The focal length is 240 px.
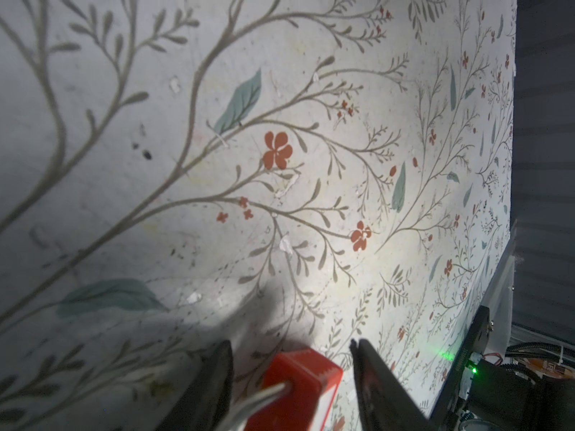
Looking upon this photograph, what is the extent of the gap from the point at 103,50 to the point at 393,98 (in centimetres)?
14.6

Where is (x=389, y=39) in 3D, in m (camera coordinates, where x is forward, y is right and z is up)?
(0.141, 0.060, 0.097)

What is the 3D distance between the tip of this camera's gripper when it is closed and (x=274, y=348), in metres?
0.023

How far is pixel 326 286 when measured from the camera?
13.2 cm

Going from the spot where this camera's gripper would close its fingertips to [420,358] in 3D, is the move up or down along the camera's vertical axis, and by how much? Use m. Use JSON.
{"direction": "down", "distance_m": 0.077}

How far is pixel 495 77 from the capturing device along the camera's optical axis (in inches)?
10.67

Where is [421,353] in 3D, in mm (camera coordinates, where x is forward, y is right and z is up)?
(228, 128, -123)

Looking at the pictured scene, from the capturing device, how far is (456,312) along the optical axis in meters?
0.280

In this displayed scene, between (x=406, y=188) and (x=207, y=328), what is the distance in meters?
0.155

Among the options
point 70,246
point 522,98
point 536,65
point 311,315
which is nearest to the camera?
point 70,246

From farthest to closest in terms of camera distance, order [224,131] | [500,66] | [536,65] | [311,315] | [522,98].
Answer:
[522,98] → [536,65] → [500,66] → [311,315] → [224,131]

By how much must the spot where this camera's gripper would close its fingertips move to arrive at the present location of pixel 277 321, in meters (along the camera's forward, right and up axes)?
(0.019, -0.006, 0.005)

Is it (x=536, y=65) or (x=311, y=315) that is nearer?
(x=311, y=315)

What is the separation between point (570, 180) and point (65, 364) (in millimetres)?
603

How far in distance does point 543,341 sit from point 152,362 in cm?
78.5

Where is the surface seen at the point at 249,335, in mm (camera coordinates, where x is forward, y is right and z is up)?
(104, -16, -48)

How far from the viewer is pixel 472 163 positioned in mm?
255

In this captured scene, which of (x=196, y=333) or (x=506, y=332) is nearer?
(x=196, y=333)

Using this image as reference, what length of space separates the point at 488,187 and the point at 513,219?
0.238 meters

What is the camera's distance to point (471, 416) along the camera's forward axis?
1.006 feet

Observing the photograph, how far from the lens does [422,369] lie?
0.768 ft

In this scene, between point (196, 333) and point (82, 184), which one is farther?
point (196, 333)

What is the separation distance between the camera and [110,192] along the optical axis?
7.0 centimetres

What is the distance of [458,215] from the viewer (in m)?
0.247

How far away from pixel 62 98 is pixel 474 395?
426 mm

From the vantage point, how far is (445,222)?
0.745ft

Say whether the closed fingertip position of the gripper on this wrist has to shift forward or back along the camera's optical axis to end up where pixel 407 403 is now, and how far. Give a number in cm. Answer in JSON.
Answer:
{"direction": "back", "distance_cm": 3.2}
